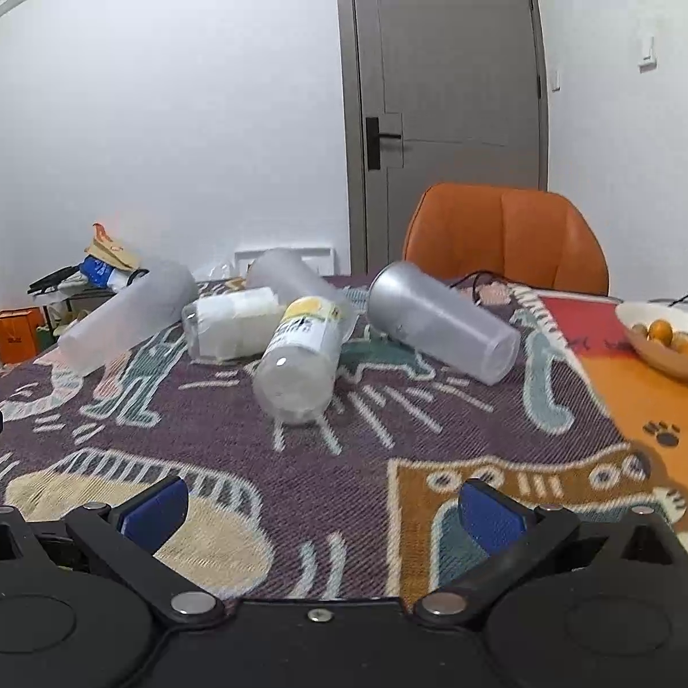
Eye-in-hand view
Shifting the grey cup at column 442, row 326 which way, left or right in the camera view, would widen the horizontal gap between it and the yellow-labelled cup at column 302, row 358?
Answer: right
Pulling the white-filled cup at column 230, row 329 toward the side edge of the photo it's closest to: left or right?
Answer: left
Someone behind the camera has a finger on the frosted cup at column 127, row 317. Should I tell them to slide it right or left to reach the grey cup at column 442, row 326?
Answer: right
Which side of the image, right or left, is nearer to the white-filled cup at column 230, row 329?
Answer: left
Listing them right to left as the camera sees them, which should I name first, the yellow-labelled cup at column 302, row 358 or the frosted cup at column 127, row 317?
Answer: the yellow-labelled cup
